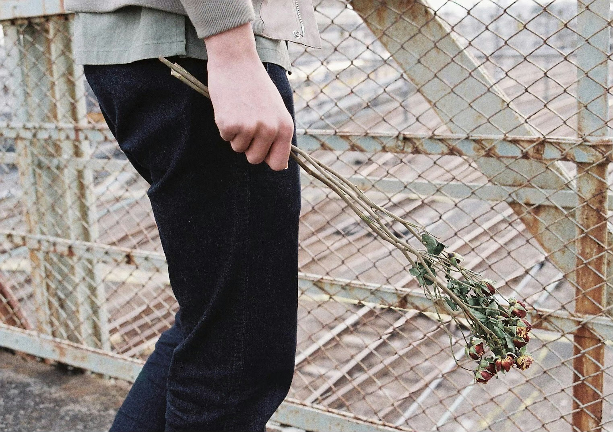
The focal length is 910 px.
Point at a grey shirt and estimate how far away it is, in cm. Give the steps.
Position in the image: (149, 37)
Opposite edges: (74, 32), (285, 48)
Apparent span = sqrt((285 - 74)^2 + (48 - 32)^2) = 212 px
True span ≈ 25.2 cm
Depth = focal length * true span / apparent span = 910 * 25.2 / 212 = 108.2 cm
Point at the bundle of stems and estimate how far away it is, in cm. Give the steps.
Position in the image: (429, 271)
Opposite edges: (162, 57), (530, 360)
Apparent span = sqrt((530 - 162)^2 + (360 - 57)^2) = 477 px
True span ≈ 60.5 cm
Depth = focal length * true span / apparent span = 910 * 60.5 / 477 = 115.4 cm
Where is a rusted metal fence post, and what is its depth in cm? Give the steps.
Position in the image: (57, 180)
Opposite edges: (38, 21), (77, 342)
Apparent span = sqrt((77 - 38)^2 + (342 - 21)^2) = 323 px
True span ≈ 76.9 cm
Depth = focal length * true span / apparent span = 910 * 76.9 / 323 = 216.7 cm
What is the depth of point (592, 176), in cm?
152.4
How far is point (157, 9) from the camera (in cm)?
104.0
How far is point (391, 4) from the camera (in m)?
1.624
